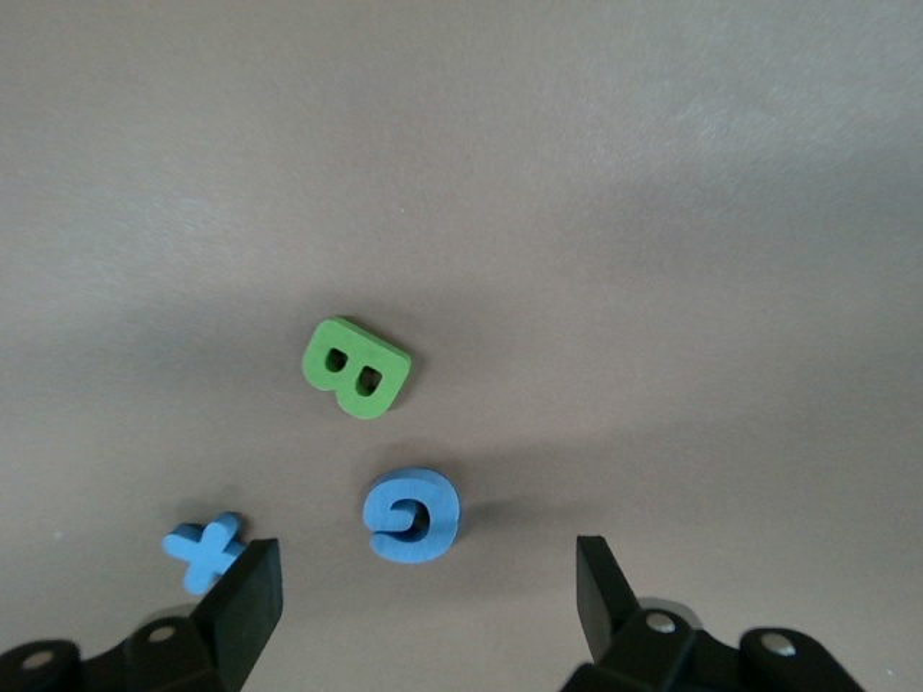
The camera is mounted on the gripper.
(1) Can you confirm the jaws are lined up with the small green letter located at (x=348, y=361) to within 26 mm? Yes or no?
Solution: No
(2) How far ahead of the fingertips, along the approach axis, is the small green letter located at (x=348, y=361)? Use millimeters. Roughly is fine.
Solution: Estimated 16 mm.
